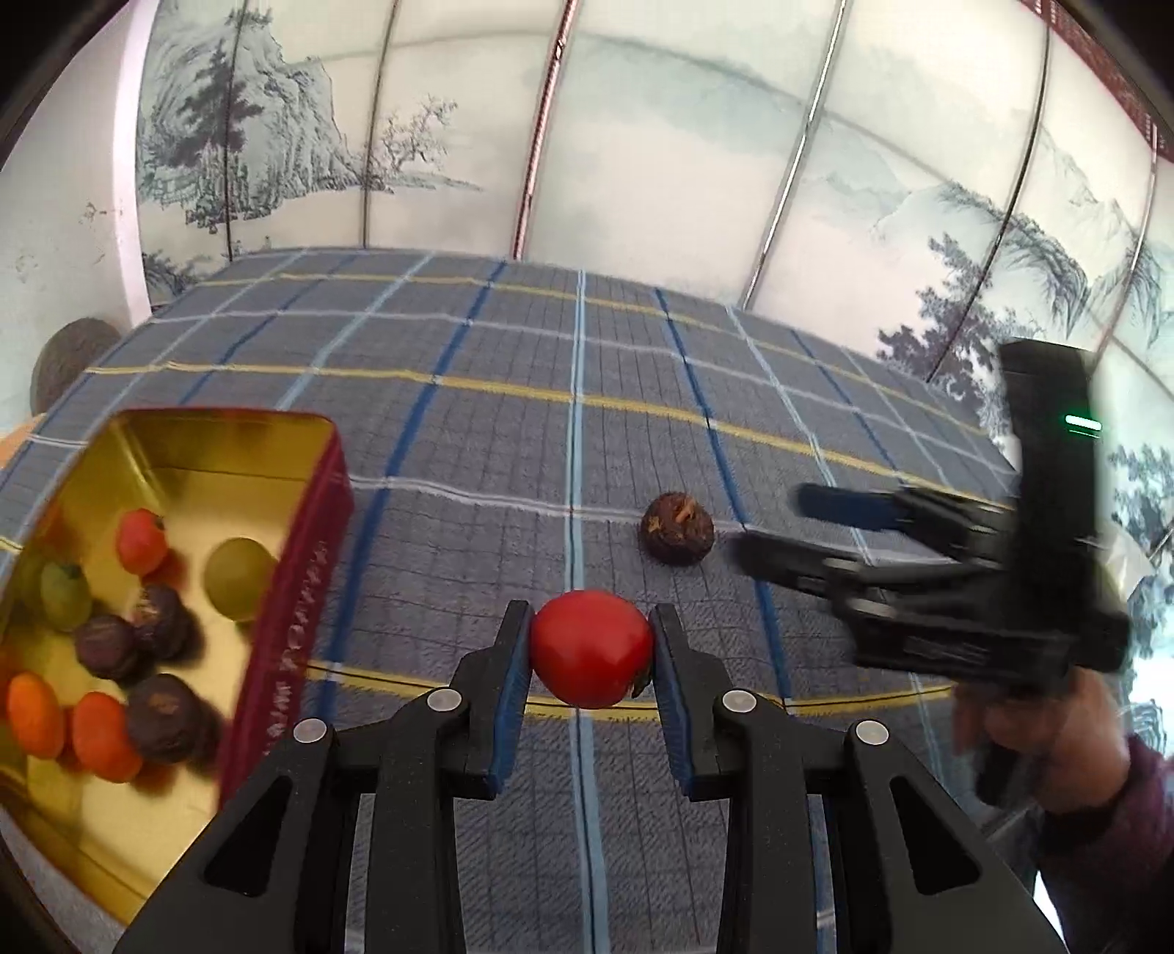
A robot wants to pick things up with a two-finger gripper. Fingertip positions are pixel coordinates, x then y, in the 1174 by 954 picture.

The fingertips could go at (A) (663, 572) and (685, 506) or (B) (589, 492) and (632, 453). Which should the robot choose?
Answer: A

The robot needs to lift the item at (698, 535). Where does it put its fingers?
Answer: [[624, 556], [719, 519]]

